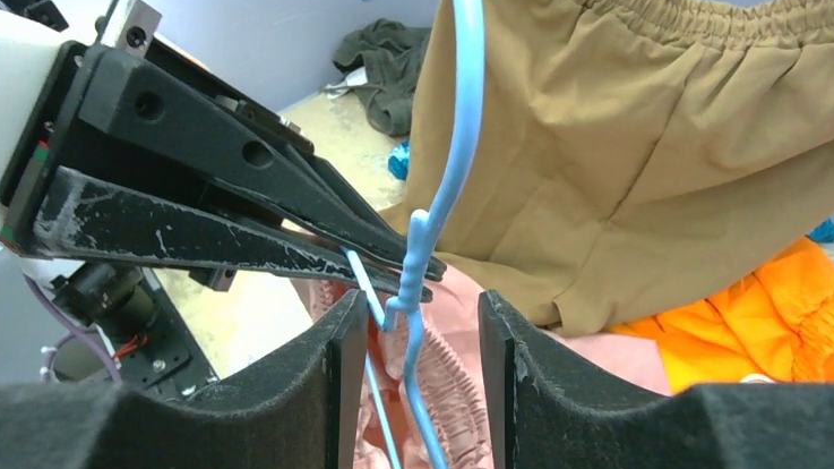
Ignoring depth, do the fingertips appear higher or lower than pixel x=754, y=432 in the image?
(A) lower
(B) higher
(B) higher
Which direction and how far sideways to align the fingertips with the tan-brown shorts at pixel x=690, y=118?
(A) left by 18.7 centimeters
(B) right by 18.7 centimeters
(B) right by 18.7 centimeters
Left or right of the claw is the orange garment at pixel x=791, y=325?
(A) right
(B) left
(A) right
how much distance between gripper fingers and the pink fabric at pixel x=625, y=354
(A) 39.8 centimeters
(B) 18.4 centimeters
(A) 39.8 centimeters
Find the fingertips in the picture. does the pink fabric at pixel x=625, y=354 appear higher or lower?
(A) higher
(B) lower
(B) lower
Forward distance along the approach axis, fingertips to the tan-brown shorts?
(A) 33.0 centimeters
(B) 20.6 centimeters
(B) 20.6 centimeters
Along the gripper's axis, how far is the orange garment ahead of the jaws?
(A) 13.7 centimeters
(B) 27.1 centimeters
(A) 13.7 centimeters
